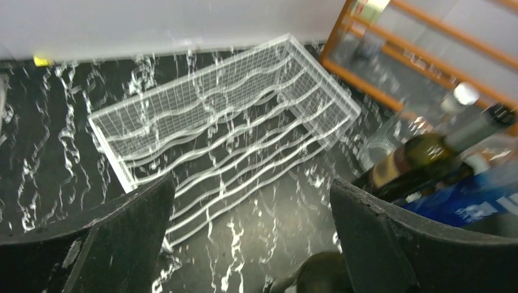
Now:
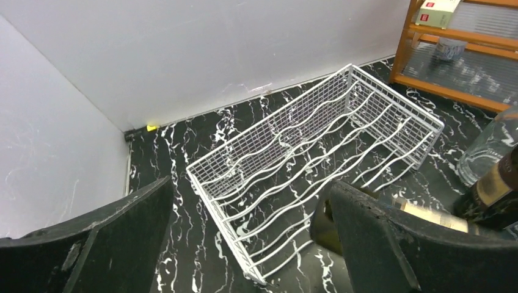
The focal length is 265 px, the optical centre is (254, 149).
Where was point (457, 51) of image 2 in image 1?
[374, 50]
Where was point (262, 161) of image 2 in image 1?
[183, 124]
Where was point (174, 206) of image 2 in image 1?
[67, 162]
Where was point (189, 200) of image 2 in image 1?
[88, 157]
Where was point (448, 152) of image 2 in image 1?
[354, 139]
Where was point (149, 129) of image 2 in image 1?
[37, 63]
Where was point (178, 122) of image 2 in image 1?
[82, 63]
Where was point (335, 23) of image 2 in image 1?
out of view
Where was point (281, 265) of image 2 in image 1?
[191, 233]
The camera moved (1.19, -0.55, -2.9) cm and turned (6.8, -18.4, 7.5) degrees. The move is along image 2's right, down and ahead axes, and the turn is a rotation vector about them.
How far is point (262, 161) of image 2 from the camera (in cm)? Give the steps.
Same point in image 1: (183, 124)
Lens distortion: small
Corrected for the turn = (183, 124) rotated by (-6.8, 18.4, -7.5) degrees = (269, 160)
Disparity in x = 269 - 262 = 7 px, too small to triangulate
Estimated depth ≈ 59.3 cm
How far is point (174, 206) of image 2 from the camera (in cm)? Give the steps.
Same point in image 1: (67, 162)
Lens distortion: small
Corrected for the turn = (67, 162) rotated by (-6.8, 18.4, -7.5) degrees = (177, 206)
Disparity in x = 177 - 174 = 3 px, too small to triangulate
Estimated depth ≈ 58.6 cm
